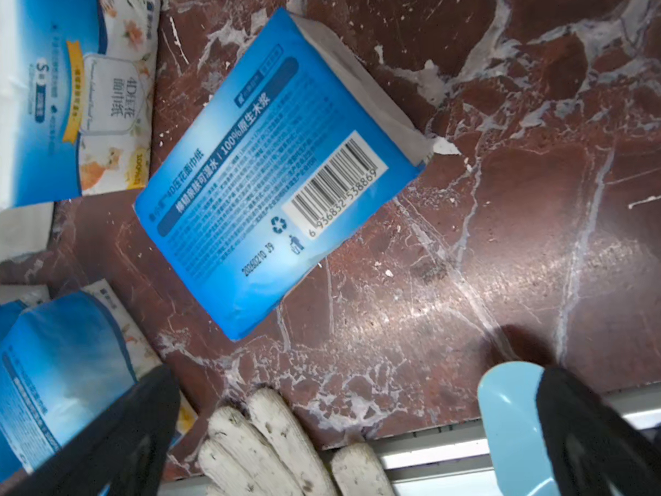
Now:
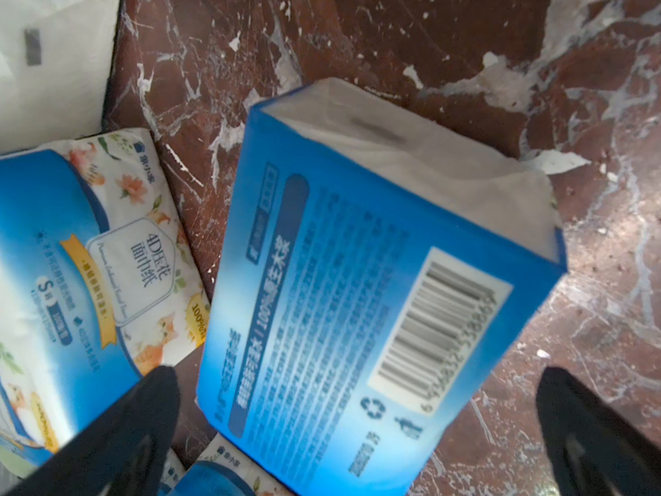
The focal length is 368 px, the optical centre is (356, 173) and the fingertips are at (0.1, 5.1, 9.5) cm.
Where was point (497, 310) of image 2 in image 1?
[375, 180]
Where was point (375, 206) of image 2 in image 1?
[332, 96]
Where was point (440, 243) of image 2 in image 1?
[360, 130]
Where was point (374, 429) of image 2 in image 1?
[273, 241]
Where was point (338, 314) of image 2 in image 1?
[282, 155]
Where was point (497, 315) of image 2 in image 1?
[373, 183]
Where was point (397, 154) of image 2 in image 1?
[354, 80]
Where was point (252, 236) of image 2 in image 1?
[245, 87]
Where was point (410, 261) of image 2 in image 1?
[339, 133]
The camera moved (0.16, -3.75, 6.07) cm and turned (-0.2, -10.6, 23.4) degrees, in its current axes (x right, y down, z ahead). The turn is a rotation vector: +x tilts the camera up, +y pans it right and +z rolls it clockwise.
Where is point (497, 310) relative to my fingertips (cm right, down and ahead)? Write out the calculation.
Same point in image 1: (375, 180)
Lens distortion: small
Corrected for the turn = (375, 180) rotated by (0.2, 10.6, -23.4) degrees = (444, 157)
Shift in y = 157 − 310 = -153 px
Pixels from centre = 157 − 173 = -16 px
Depth = (focal length × move down − pixels from centre × move ahead) ÷ shift = (368 × (-3.75) − (-16) × 6.07) ÷ (-153) = (-1380 − (-97.12)) ÷ (-153) = -1282.88 ÷ (-153) = 8.4 cm
Right of the camera ≈ 3.2 cm
Down from the camera ≈ 2.9 cm
From the fingertips = (right, down, depth) − fingertips = (3.2, 2.9, 8.4) − (0.1, 5.1, 9.5) = (3.1, -2.2, -1.1) cm
Would closing now pinch that exact spot? no
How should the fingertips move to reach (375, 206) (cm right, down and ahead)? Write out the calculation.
Same point in image 1: (332, 96)
Lens distortion: small, but non-square pixels can throw off triangulation
Depth by eye ≈ 9.2 cm
Right of the camera = (x − centre x) × depth ÷ focal length = (375 − 356) × 9.2 ÷ 368 = 0.5 cm
Down from the camera = (y − centre y) × depth ÷ focal length = (206 − 173) × 9.2 ÷ 368 = 0.8 cm
From the fingertips = (right, down, depth) − fingertips = (0.5, 0.8, 9.2) − (0.1, 5.1, 9.5) = (0.4, -4.3, -0.3) cm
Would closing now pinch that exact spot? no
